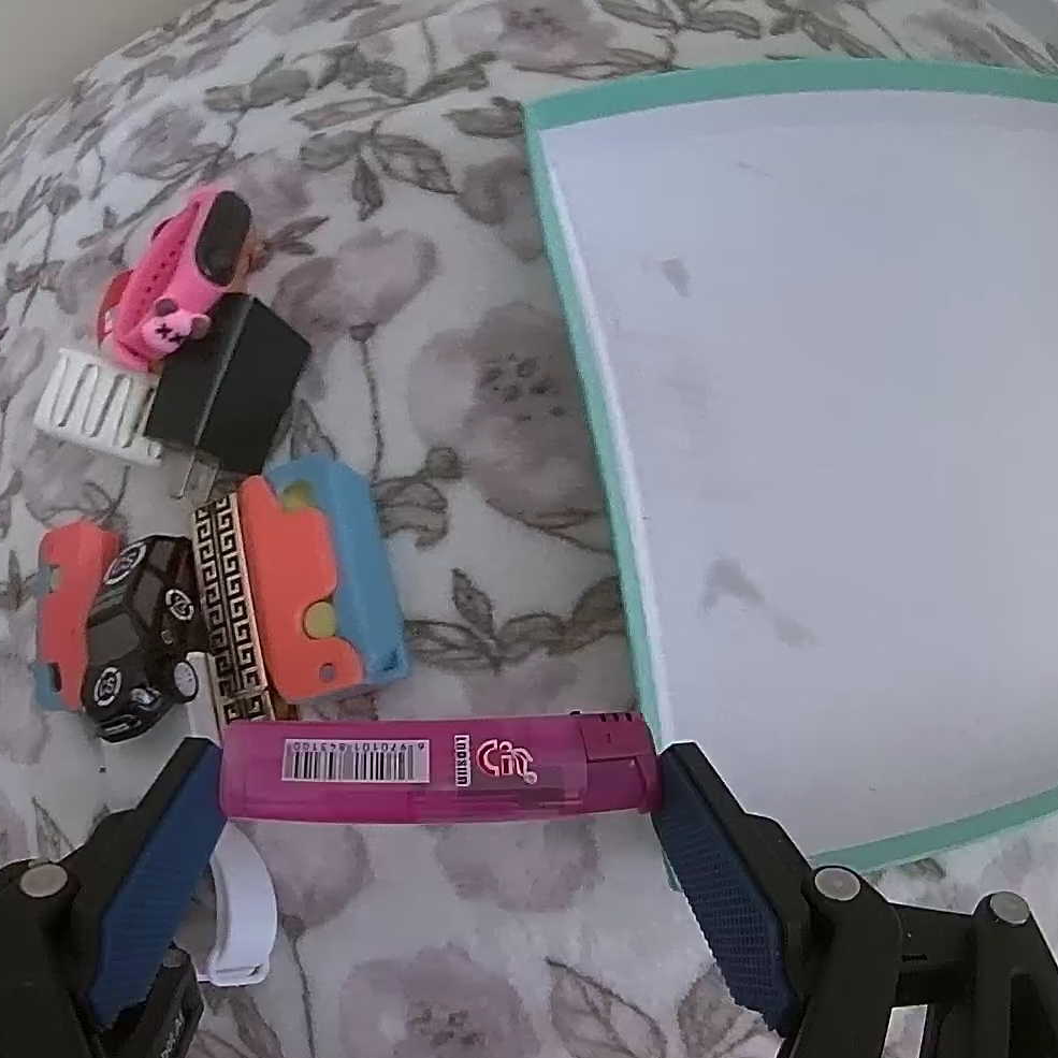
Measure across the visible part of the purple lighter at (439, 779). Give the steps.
Actual size ≈ 1.8 cm
Edges: (438, 721), (440, 822)
Size in the image = √((440 - 438)² + (822 - 721)²) = 101 px
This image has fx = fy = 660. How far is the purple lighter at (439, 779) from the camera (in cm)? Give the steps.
Distance = focal length · actual size / size in the image = 660 · 1.8 / 101 = 11.8 cm
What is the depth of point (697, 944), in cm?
14.1
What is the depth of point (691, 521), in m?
0.162
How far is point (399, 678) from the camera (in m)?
0.174
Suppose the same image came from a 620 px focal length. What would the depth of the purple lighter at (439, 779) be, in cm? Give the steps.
Distance = focal length · actual size / size in the image = 620 · 1.8 / 101 = 11.0 cm
